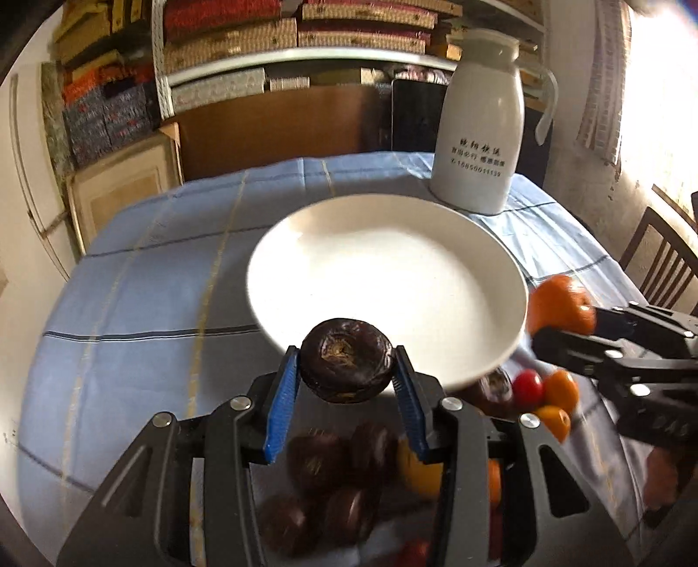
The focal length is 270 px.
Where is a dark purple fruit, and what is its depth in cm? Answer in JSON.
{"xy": [345, 359], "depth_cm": 10.8}
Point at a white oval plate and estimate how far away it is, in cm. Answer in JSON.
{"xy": [408, 266], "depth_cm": 27.1}
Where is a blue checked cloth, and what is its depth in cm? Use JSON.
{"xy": [151, 327], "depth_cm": 21.5}
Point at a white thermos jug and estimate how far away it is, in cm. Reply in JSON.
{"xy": [480, 128], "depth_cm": 29.1}
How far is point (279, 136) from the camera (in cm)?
92.3
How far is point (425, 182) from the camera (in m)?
0.443
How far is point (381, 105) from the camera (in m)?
0.921
